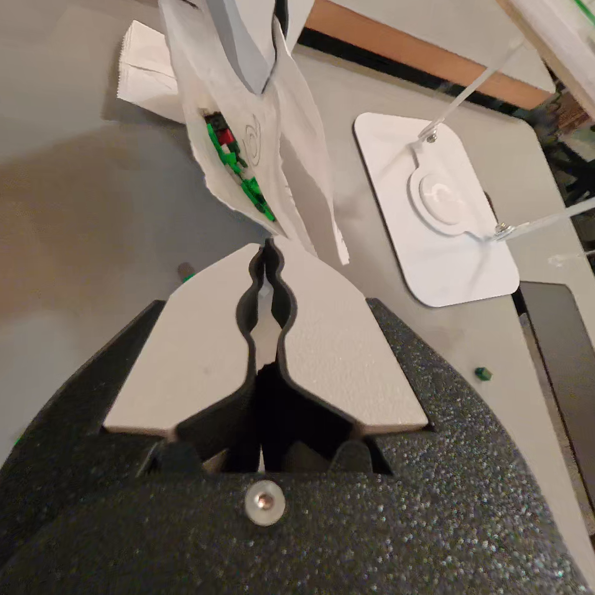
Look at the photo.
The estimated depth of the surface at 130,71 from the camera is 0.250 metres.
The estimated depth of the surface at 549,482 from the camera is 0.335 metres.
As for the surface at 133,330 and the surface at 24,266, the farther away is the surface at 24,266.
